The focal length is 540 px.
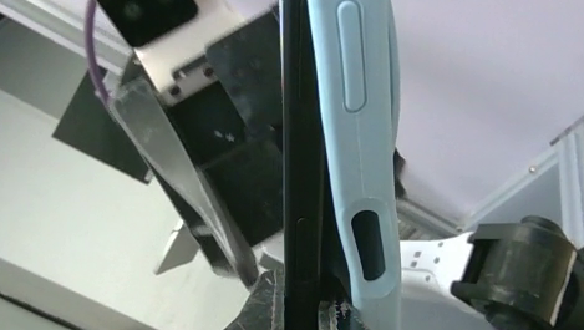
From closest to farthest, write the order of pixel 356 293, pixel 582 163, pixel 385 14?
pixel 385 14, pixel 356 293, pixel 582 163

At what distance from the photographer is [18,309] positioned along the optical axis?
2628 mm

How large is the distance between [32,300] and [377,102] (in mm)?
2924

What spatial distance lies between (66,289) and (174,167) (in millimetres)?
2556

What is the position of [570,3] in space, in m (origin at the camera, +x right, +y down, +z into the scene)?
(0.290, -0.167, 0.567)

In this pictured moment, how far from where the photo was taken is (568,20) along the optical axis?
1.904 feet

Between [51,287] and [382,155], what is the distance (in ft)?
9.043

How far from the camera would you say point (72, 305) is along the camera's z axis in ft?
8.469

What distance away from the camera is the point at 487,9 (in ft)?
1.975

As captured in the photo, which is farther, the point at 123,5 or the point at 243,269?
the point at 123,5

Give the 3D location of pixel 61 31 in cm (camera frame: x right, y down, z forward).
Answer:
(-30.2, -17.3, 73.6)

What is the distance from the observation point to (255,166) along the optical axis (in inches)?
10.81

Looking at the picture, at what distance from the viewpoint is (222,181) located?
0.275 metres

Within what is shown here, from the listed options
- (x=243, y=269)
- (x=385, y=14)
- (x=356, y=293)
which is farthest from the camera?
(x=243, y=269)

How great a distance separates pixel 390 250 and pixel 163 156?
0.162m

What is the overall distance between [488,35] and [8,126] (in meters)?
2.845

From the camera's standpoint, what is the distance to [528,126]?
68.5 cm

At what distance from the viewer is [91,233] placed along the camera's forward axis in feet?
8.918

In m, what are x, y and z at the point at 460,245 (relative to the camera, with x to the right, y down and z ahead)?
(0.143, 0.069, 0.450)

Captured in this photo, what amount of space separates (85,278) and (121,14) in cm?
254.8

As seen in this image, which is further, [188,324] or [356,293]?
[188,324]

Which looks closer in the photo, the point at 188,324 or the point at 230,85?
the point at 230,85

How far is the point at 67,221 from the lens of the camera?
2706 millimetres
